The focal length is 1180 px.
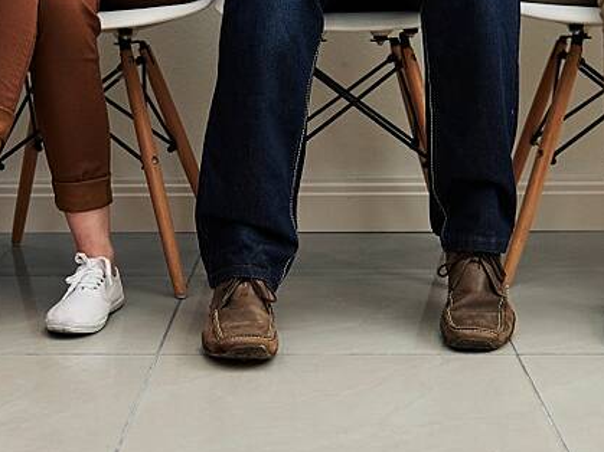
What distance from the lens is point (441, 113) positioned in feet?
5.07

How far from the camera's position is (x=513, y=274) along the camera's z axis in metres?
1.94

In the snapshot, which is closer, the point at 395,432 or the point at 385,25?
the point at 395,432

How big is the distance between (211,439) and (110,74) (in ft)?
3.85

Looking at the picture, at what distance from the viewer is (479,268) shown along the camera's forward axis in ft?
5.14

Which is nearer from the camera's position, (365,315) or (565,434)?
(565,434)

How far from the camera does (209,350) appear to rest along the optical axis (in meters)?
1.50

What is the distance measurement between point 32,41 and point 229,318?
479 mm

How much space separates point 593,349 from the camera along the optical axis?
1558 millimetres

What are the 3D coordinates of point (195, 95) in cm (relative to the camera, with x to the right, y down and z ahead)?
(-22, -26, 239)

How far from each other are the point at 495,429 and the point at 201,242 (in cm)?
49

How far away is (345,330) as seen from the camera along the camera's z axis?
1.64m

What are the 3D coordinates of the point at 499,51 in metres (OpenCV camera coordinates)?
(0.25, -0.22, 1.51)

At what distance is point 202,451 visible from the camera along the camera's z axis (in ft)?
4.01

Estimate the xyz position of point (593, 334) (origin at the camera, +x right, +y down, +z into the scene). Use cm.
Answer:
(39, 15, 162)

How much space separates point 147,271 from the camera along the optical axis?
79.9 inches

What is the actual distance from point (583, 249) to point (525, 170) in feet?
0.94

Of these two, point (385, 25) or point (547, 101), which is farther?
point (547, 101)

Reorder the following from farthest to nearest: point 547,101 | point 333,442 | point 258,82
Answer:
point 547,101
point 258,82
point 333,442

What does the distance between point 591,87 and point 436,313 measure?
0.84 m

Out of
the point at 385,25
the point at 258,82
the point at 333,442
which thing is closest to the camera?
the point at 333,442

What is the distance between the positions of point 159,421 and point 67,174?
517mm

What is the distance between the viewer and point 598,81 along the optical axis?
194cm
